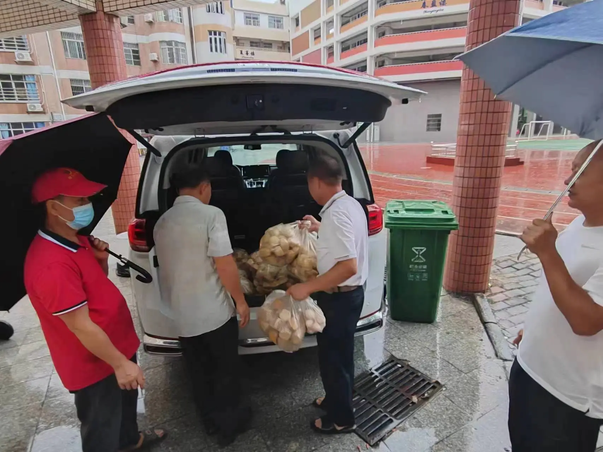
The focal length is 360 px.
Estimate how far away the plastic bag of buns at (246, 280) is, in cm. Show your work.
Edges: (241, 269), (249, 294)
Real size ≈ 19.2 cm
Apparent size = sqrt((249 - 241)^2 + (294 - 269)^2) = 26 px
Depth = focal length * real size / apparent size = 360 * 19.2 / 26 = 265.8 cm
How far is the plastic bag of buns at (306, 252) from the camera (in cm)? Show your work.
Edges: (300, 220), (304, 282)
Real size ≈ 38.7 cm
Apparent size = sqrt((304 - 300)^2 + (282 - 220)^2) = 62 px
Depth = focal length * real size / apparent size = 360 * 38.7 / 62 = 224.7 cm
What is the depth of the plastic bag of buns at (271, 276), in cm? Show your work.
Edges: (253, 279), (290, 279)
Real size ≈ 26.2 cm
Apparent size = 290 - 253 = 37 px
Depth = focal length * real size / apparent size = 360 * 26.2 / 37 = 254.9 cm
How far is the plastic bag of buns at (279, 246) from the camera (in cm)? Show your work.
Edges: (281, 223), (281, 266)
Real size ≈ 27.5 cm
Apparent size = 266 - 223 = 43 px
Depth = focal length * real size / apparent size = 360 * 27.5 / 43 = 230.2 cm
